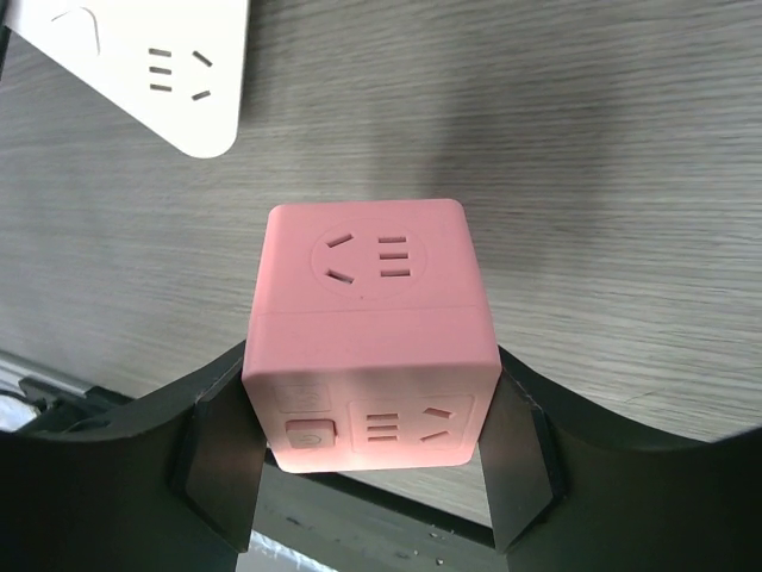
**Question:** Which should a helper touch first if told to work through the objects from left to right in this photo, the pink cube at (370, 323) or the white adapter at (144, 61)? Answer in JSON.
**Answer:** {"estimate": "the white adapter"}

**Question:** If y coordinates were measured upward from the bottom edge of the photo, which of the pink cube at (370, 323) or the white adapter at (144, 61) would have the smaller y? Answer in JSON.
**Answer:** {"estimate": "the pink cube"}

**Question:** If you set aside whichever of the pink cube at (370, 323) and the white adapter at (144, 61) is farther from the camera, is the pink cube at (370, 323) what remains? Answer in JSON.
**Answer:** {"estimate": "yes"}

**Question:** Within the frame, could more equal-width items be lined up side by side to the left of the white adapter at (144, 61) than to its right? Answer in JSON.
**Answer:** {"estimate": "no"}

